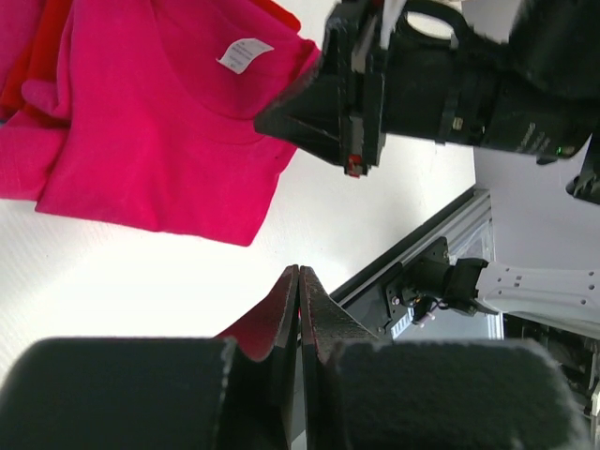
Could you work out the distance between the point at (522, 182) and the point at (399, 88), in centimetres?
70.0 cm

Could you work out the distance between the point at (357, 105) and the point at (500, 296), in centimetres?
42.0 cm

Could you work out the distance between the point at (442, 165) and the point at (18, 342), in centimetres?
66.3 cm

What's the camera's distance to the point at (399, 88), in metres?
0.201 m

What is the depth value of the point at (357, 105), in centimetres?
21.2 cm

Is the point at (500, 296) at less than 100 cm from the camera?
yes

